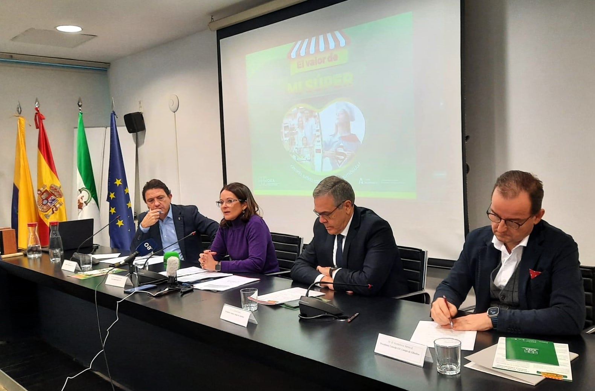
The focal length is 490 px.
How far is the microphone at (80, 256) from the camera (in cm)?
296.9
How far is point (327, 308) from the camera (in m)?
1.71
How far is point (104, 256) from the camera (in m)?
3.25
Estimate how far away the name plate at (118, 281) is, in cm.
240.0
